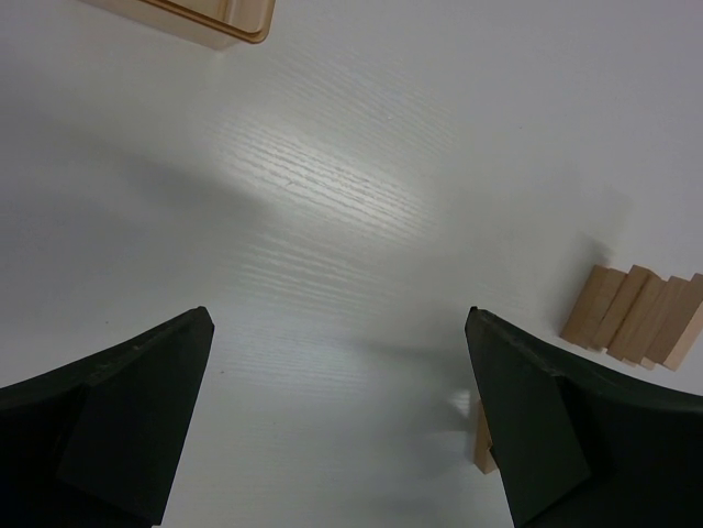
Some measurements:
How far ahead, along the approach direction, is the block seen at (638, 275) from the gripper fingers (centimetres)? 13.9 centimeters
Can you see if the block seen at (638, 275) is left of the fingertips? no
